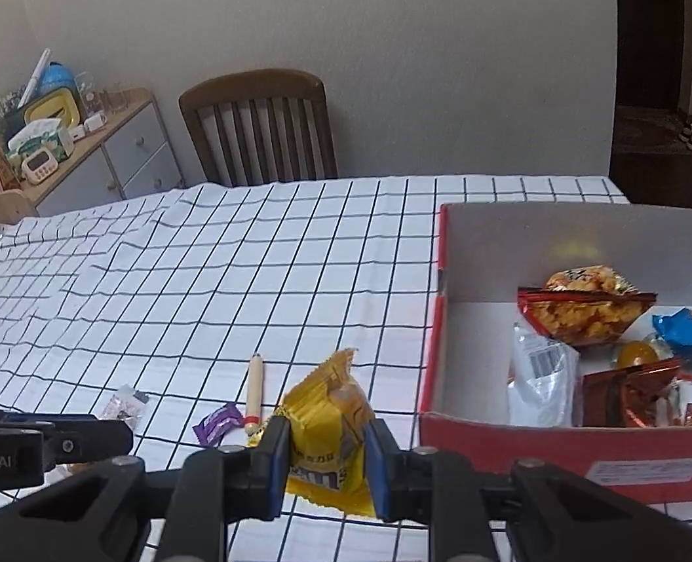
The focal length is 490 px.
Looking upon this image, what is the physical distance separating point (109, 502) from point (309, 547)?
10.38 inches

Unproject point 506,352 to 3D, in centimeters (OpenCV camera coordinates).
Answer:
(13.6, 5.8, 39.4)

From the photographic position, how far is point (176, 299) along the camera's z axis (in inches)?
20.86

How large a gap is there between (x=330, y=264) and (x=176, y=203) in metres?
0.291

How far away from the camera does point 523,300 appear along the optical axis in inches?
16.60

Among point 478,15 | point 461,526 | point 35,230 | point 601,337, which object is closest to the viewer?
point 461,526

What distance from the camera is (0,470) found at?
110mm

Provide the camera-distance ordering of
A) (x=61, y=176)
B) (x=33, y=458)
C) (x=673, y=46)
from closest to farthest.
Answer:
1. (x=33, y=458)
2. (x=61, y=176)
3. (x=673, y=46)

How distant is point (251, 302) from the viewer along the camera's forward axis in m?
0.503

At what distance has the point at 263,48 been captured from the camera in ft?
3.839

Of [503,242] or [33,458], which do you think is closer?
[33,458]

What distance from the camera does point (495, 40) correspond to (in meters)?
1.086

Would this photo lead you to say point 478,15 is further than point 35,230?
Yes

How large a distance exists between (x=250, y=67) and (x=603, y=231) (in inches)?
43.16

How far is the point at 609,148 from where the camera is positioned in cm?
121.6

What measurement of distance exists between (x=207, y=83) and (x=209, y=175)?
11.41 inches

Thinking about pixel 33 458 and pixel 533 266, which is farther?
pixel 533 266

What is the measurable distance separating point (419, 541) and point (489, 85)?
1161 mm

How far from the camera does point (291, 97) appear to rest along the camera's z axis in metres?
1.188

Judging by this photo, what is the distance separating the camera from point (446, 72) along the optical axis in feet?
3.805

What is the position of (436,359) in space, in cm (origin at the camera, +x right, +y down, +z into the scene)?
(5.2, 4.5, 27.6)

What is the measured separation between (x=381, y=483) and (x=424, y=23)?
1.216m

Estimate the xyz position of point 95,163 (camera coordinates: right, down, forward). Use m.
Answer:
(-0.584, -0.286, 1.018)
